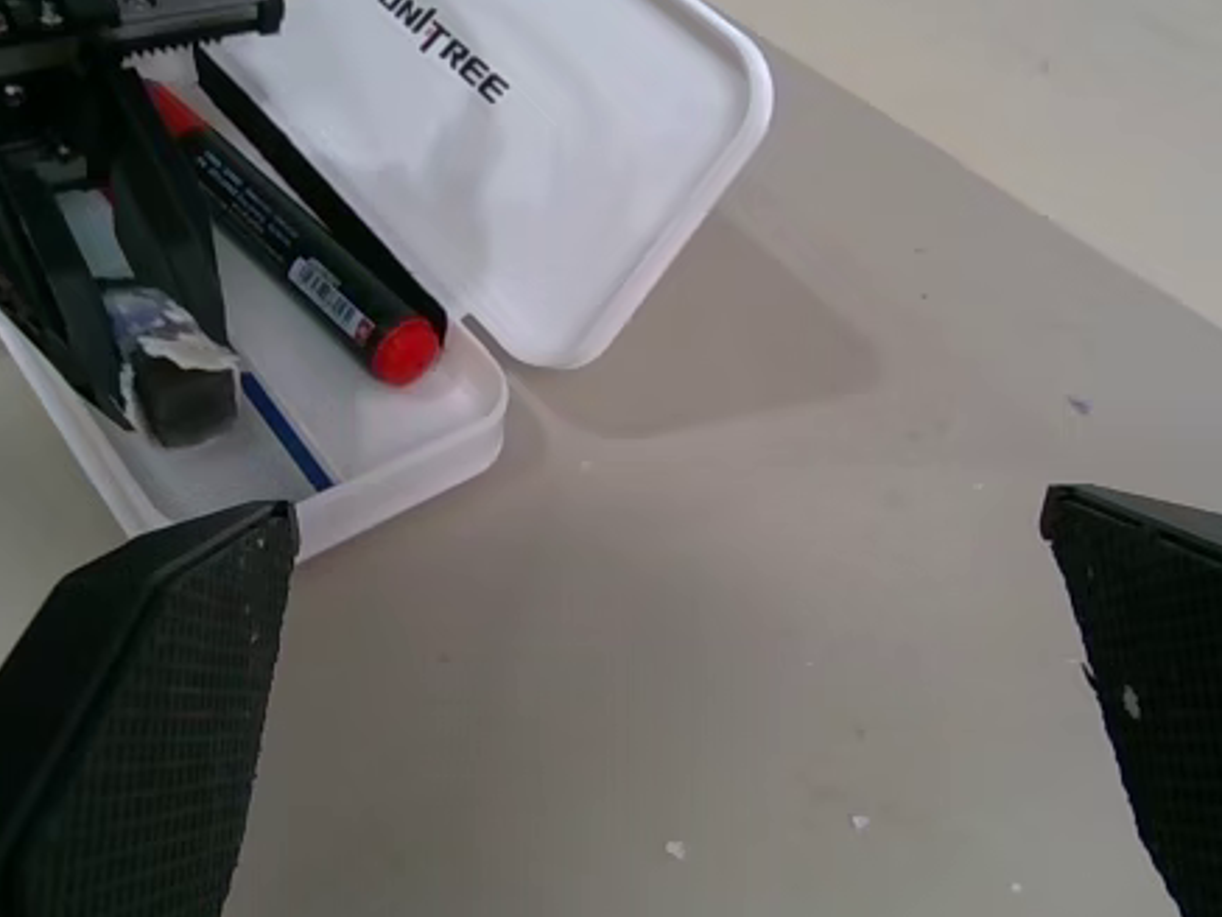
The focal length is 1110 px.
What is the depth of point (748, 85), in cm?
22.5
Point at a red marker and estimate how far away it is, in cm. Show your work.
Location: (261, 216)
Opposite edges: (257, 260), (306, 210)
Size in the image = sqrt((306 - 257)^2 + (260 - 210)^2) = 70 px
Real size ≈ 1.7 cm
Depth = focal length * real size / size in the image = 1110 * 1.7 / 70 = 27.0 cm
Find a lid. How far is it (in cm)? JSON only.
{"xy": [529, 110], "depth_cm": 25.8}
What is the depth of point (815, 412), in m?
0.286
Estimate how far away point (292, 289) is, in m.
0.266
